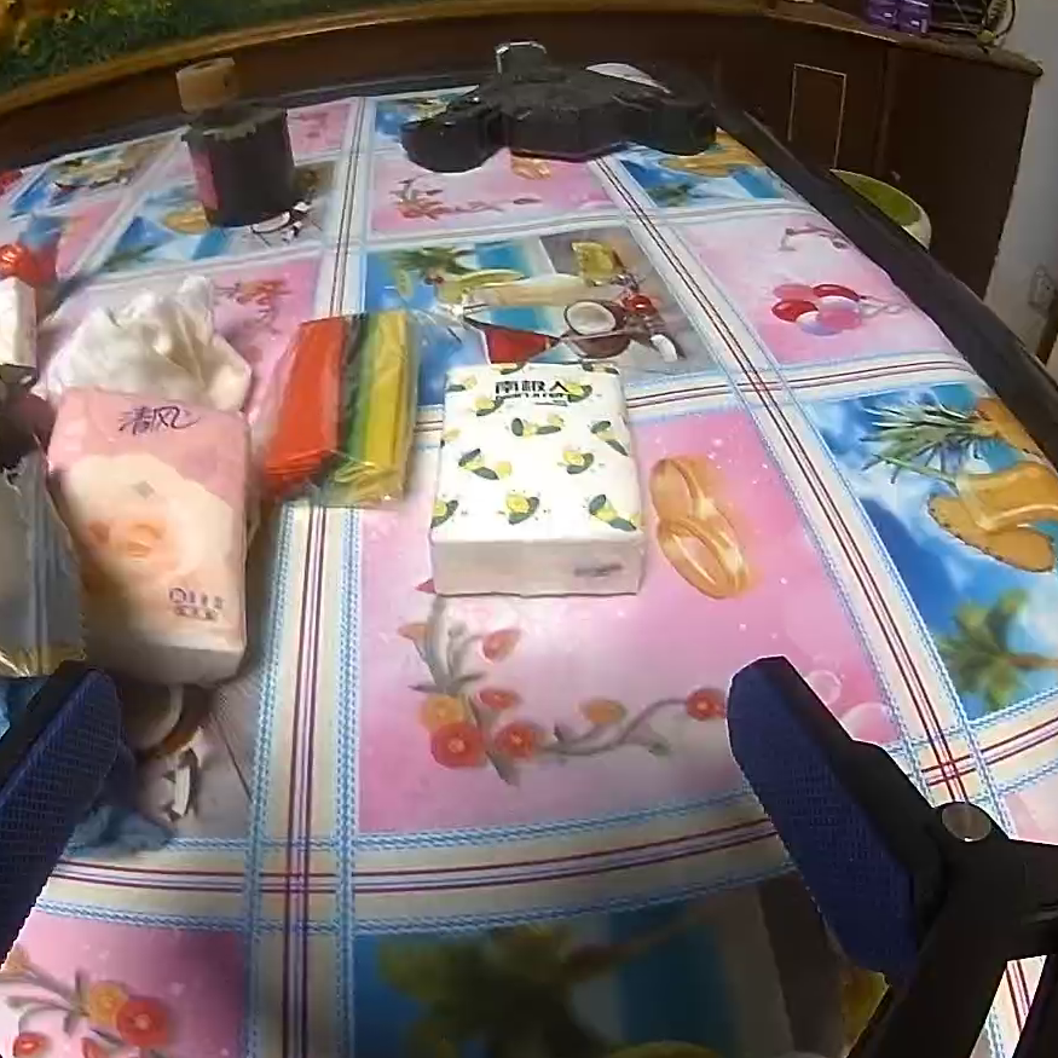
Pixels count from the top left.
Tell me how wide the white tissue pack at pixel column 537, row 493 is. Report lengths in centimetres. Around 5.0 centimetres, I'd say.
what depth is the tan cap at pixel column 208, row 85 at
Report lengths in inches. Roughly 13.5 inches from the viewpoint.
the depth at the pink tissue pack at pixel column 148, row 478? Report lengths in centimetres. It's 18.2 centimetres away.
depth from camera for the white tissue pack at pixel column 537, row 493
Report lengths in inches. Looks like 7.1 inches.
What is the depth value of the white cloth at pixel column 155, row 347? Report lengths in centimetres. Maybe 23.1 centimetres.
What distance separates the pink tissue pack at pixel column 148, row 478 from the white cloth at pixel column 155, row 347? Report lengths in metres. My estimate is 0.067 metres.
